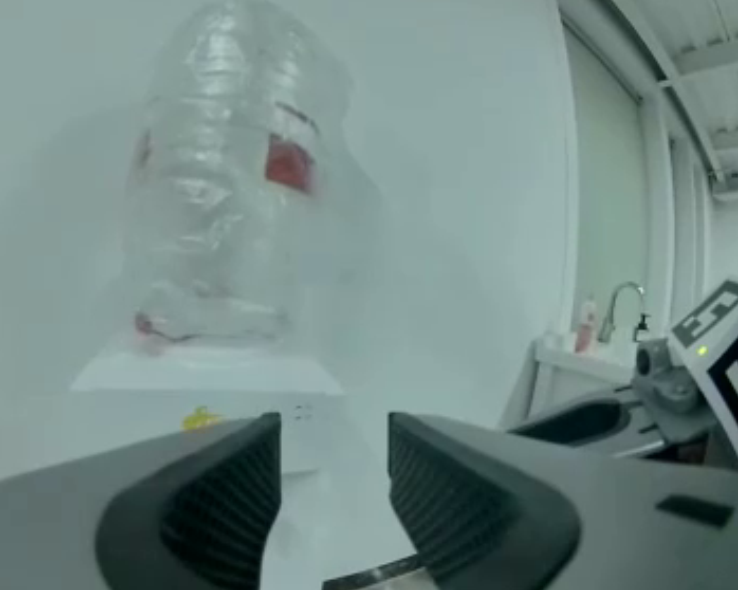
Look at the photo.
How much extra distance from the camera does pixel [555, 252] have compared with pixel [396, 37] (centimeters)? Digits only.
Answer:
36.6
Which is the more faraway one, pixel [64, 142] or pixel [622, 379]?
Answer:
pixel [622, 379]
What is the range offset of pixel [527, 390] behind pixel [83, 163] (centimeters)? Digits only.
Answer:
62.6
How far into the scene is pixel [366, 256], counting from the camera (centimeters)? Digits only.
Answer:
68.2
Please compute the straight-line distance between pixel [555, 252] and pixel [83, 163]. [centimeters] Digits only.
Answer:
130.1
How far are pixel [527, 390] and pixel [622, 379] from each other (centimeters)? Digits only.
Answer:
31.6
